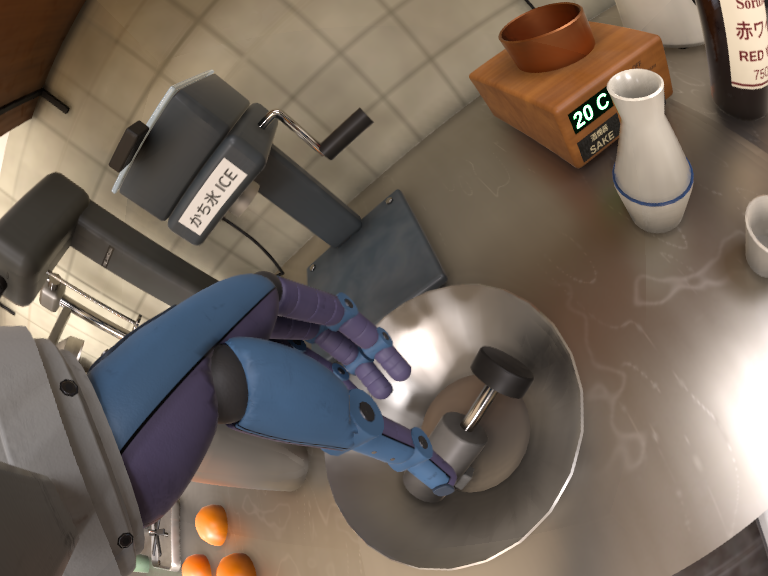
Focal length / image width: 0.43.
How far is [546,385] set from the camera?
0.601 feet

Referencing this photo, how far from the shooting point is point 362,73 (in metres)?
0.43

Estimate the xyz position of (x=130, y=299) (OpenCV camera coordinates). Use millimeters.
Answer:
(-577, 26, 608)

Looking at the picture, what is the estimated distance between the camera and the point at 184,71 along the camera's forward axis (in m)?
0.36

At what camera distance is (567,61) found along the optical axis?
0.24m

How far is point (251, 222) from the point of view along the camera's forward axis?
0.56 metres

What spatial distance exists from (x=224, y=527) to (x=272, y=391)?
486mm

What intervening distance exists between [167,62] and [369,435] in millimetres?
548

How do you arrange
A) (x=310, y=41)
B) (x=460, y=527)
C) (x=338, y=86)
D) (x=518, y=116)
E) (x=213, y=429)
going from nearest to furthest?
1. (x=213, y=429)
2. (x=460, y=527)
3. (x=518, y=116)
4. (x=310, y=41)
5. (x=338, y=86)

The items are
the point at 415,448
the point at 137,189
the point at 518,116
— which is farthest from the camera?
the point at 518,116

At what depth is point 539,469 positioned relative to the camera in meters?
0.16

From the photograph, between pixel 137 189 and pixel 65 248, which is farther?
pixel 65 248

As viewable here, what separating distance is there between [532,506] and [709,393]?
0.14 metres

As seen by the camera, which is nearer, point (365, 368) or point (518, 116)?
point (365, 368)

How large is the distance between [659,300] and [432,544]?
230mm

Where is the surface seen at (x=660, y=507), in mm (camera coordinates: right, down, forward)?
(172, 137, 124)

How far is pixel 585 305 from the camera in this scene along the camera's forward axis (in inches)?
9.07

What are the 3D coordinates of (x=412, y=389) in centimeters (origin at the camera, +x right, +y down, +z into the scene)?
(2.4, 8.5, 27.0)

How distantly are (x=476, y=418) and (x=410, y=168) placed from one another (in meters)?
0.41

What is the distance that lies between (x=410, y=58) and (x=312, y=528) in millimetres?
634

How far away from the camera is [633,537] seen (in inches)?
4.93

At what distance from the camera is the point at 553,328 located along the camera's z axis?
16.8 cm

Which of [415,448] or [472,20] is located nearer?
[415,448]
